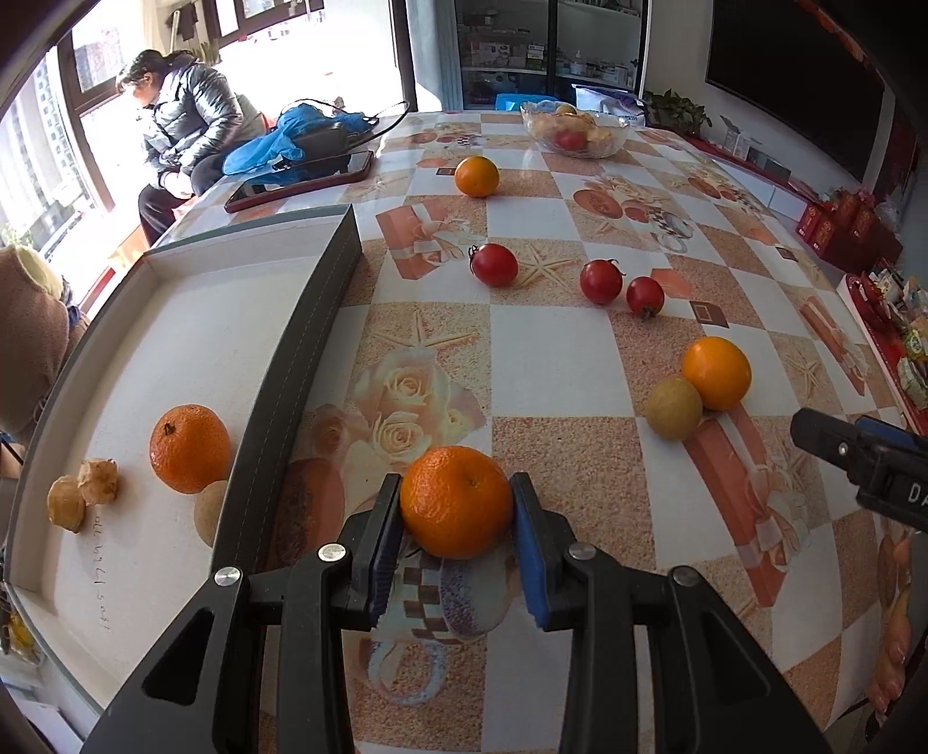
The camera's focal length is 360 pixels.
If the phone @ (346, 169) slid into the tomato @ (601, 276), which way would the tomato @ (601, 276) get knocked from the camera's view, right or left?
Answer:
right
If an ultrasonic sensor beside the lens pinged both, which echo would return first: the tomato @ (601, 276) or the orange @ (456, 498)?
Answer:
the orange
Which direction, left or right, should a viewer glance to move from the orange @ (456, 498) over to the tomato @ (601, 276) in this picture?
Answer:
right
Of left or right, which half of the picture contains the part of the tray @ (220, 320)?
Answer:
left
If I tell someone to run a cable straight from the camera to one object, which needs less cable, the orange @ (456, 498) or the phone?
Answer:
the orange
